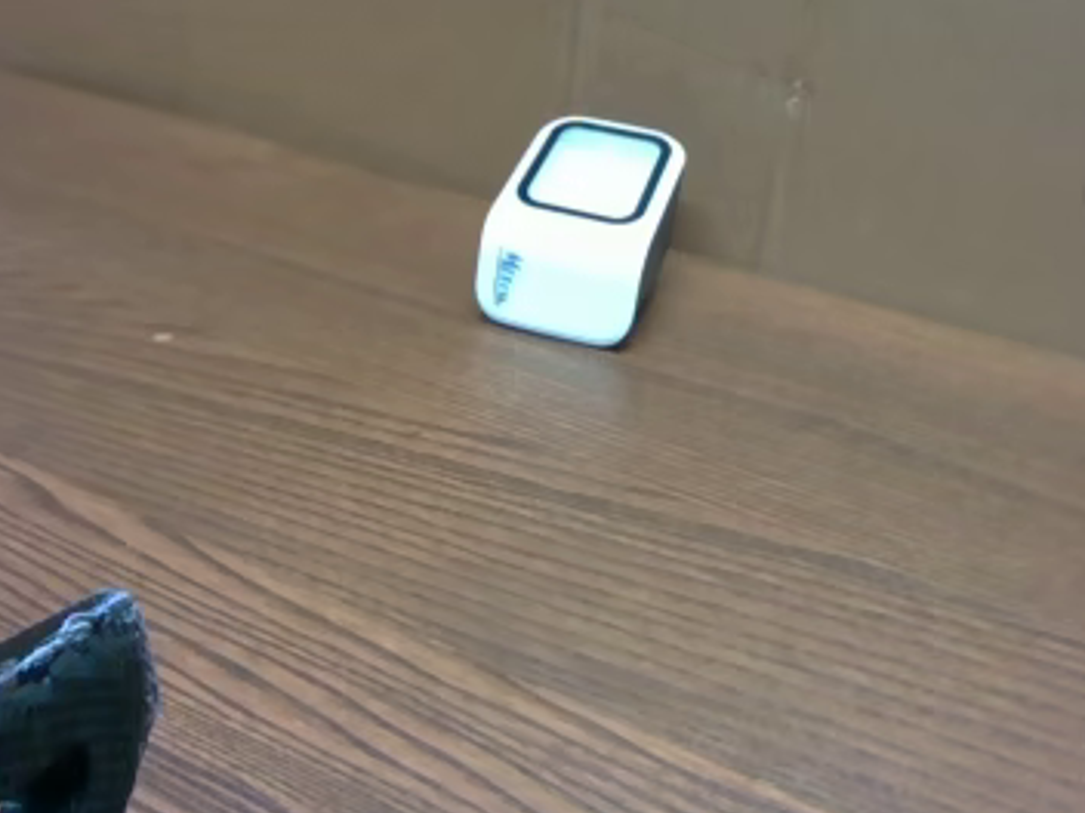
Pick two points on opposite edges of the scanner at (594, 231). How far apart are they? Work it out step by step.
Physical span ≈ 9.6 cm
Edges: (490, 206), (664, 249)
Span in pixels = √((664 - 490)² + (249 - 206)²) = 179 px
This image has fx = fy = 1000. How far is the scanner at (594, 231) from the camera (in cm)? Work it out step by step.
Depth = focal length × physical span / span in pixels = 1000 × 9.6 / 179 = 53.6 cm
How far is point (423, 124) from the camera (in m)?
0.73
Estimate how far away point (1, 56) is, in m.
0.89
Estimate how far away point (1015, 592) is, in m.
0.39
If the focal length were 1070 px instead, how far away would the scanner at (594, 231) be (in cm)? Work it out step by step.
Depth = focal length × physical span / span in pixels = 1070 × 9.6 / 179 = 57.4 cm
